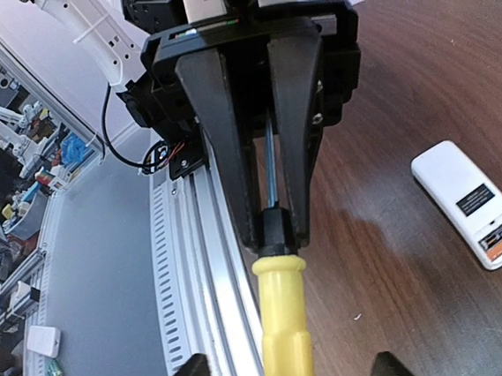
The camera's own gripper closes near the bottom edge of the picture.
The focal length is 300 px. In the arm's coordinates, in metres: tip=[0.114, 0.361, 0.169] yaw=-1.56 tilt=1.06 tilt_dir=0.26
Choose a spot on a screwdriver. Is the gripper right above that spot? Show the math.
Screwdriver: pixel (287, 335)
Spot straight below the gripper: (291, 370)
Gap right in the image ~ 0.004 m
Gap up in the image ~ 0.010 m
Image right, in the arm's axes = (cos(yaw), sin(yaw)) = (cos(-1.56), sin(-1.56)) = (0.011, -1.000)
Image up, in the arm's axes = (-sin(yaw), cos(yaw)) = (1.000, 0.011)
Move = gap right * image right + gap up * image up = 0.004 * (0.011, -1.000) + 0.010 * (1.000, 0.011) = (0.010, -0.004) m
Target = tip + move = (0.114, 0.361) + (0.010, -0.004) = (0.124, 0.357) m
Length of the move = sqrt(0.010**2 + (-0.004)**2) = 0.011 m
Lined up (within 0.02 m)? 0.011 < 0.02, so yes
